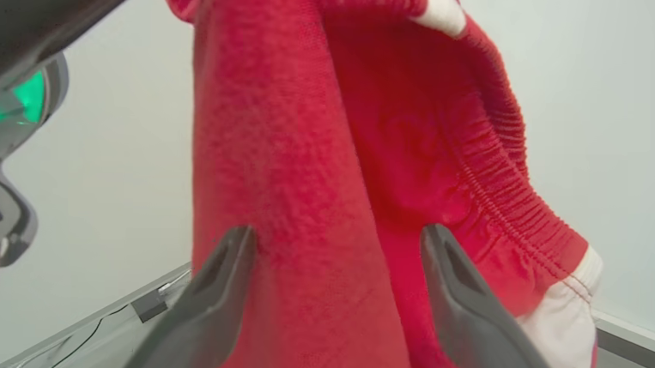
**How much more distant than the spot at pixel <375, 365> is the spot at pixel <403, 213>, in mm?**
Roughly 36 mm.

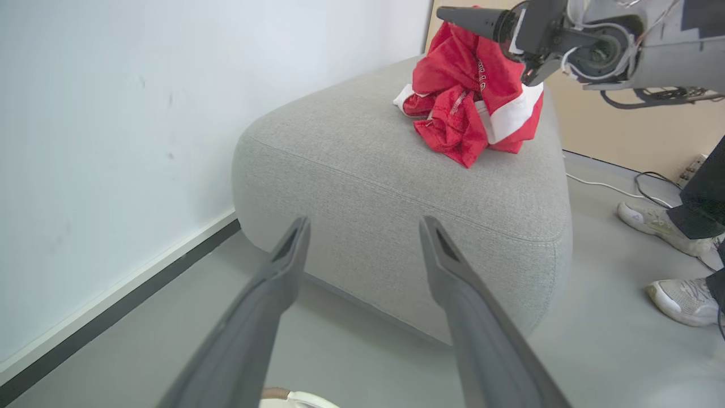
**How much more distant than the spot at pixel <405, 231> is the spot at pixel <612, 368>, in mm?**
Roughly 153 mm.

